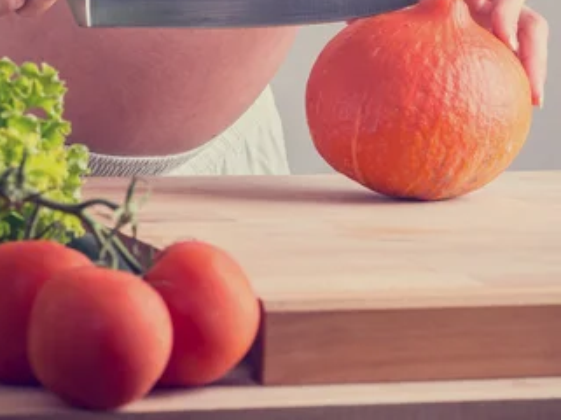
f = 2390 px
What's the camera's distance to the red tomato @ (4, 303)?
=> Approx. 1.17 m.
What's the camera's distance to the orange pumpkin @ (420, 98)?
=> Approx. 1.53 m.
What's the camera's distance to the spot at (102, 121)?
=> Approx. 1.74 m.
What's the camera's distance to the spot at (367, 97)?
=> Approx. 1.55 m.
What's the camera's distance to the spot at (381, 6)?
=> Approx. 1.57 m.
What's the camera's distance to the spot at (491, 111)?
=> Approx. 1.55 m.
